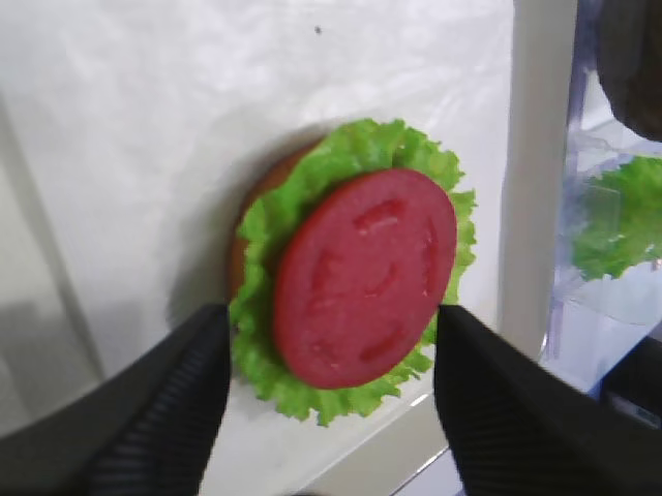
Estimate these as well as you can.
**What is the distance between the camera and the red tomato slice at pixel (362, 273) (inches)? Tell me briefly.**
Roughly 6.8in from the viewpoint.

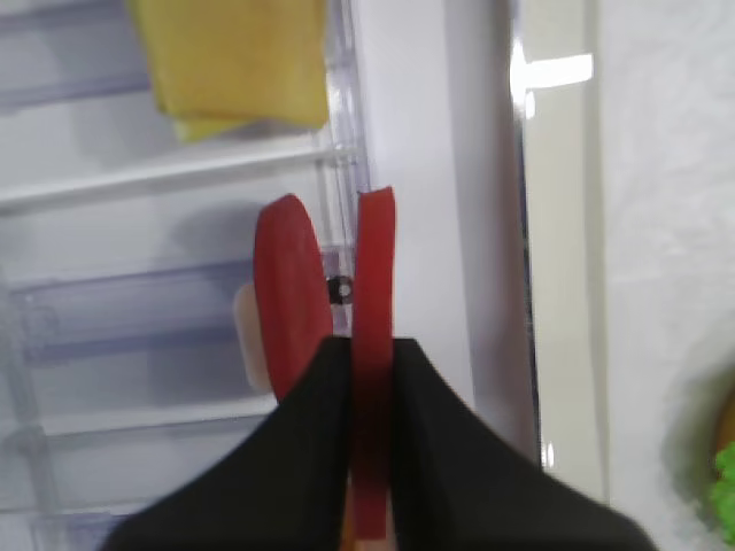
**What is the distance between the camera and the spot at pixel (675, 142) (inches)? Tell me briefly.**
Roughly 8.5in from the viewpoint.

